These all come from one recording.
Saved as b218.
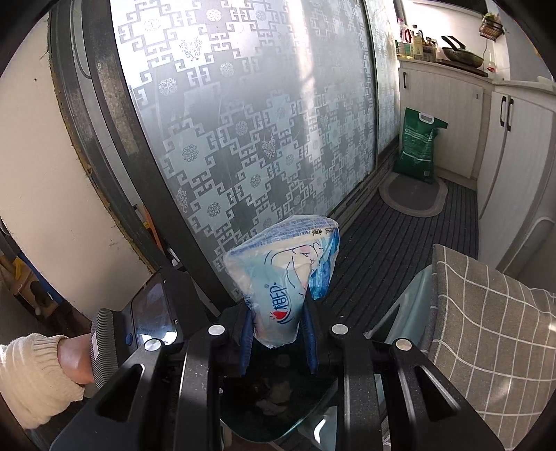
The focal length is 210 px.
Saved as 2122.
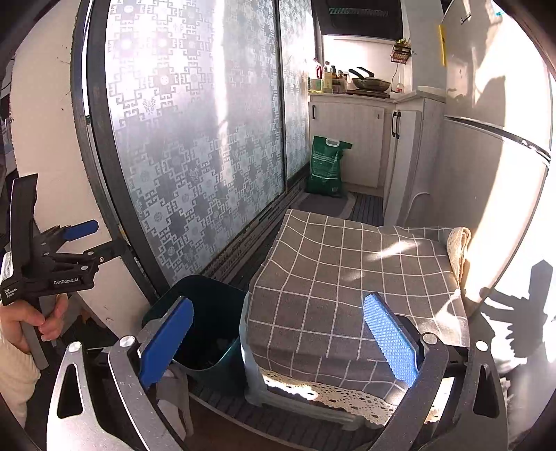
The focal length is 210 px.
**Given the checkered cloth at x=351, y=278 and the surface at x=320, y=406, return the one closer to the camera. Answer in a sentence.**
The checkered cloth at x=351, y=278 is closer to the camera.

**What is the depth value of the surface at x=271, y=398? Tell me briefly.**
About 36.5 cm.

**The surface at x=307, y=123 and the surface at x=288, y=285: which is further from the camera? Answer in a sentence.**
The surface at x=307, y=123, it's more distant.

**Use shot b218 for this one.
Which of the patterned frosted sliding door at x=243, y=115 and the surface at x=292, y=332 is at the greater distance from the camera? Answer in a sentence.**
That's the patterned frosted sliding door at x=243, y=115.

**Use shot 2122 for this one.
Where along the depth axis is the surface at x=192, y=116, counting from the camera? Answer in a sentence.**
Its depth is about 52.1 cm.

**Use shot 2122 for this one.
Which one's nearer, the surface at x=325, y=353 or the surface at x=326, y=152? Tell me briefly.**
Looks like the surface at x=325, y=353.

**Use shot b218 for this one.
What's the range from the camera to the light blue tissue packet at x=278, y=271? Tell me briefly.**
Close to 10.6 cm.

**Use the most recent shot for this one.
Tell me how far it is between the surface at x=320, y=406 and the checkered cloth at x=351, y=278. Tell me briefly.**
Close to 29.6 cm.

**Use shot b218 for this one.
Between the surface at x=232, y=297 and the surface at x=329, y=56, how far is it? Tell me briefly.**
Around 72.2 cm.

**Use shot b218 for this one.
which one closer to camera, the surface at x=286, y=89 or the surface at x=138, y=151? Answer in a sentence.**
The closer one is the surface at x=138, y=151.

